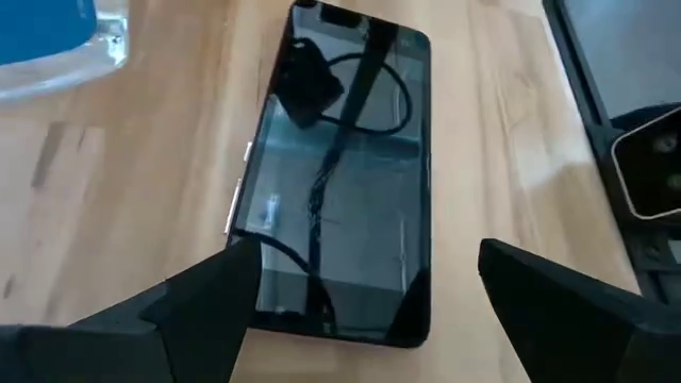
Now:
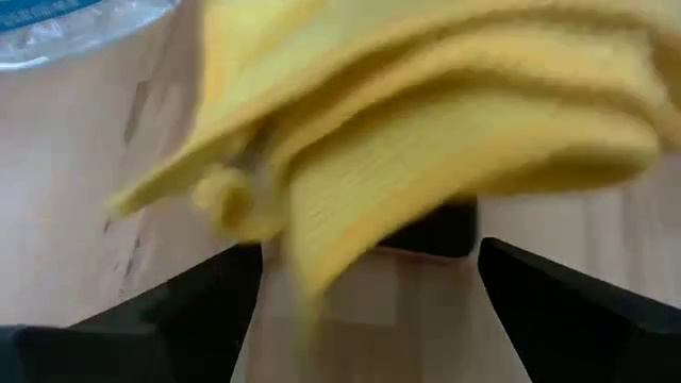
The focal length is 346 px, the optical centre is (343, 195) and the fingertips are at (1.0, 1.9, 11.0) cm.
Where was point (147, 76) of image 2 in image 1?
[60, 117]
